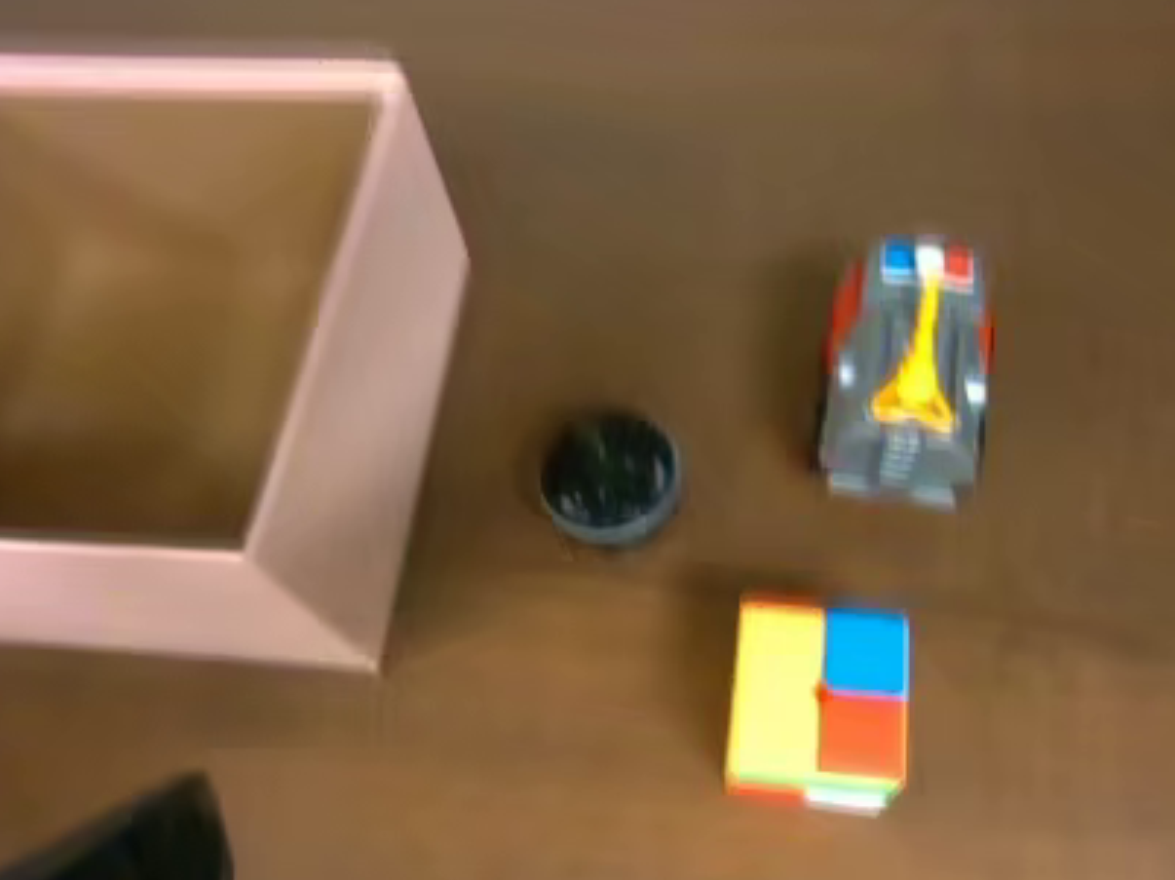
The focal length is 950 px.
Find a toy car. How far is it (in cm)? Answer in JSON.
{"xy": [910, 328], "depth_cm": 29.8}
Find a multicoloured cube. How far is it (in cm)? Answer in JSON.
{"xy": [819, 685], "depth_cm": 27.6}
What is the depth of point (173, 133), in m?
0.36
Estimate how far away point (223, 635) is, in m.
0.31
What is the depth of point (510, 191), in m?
0.43
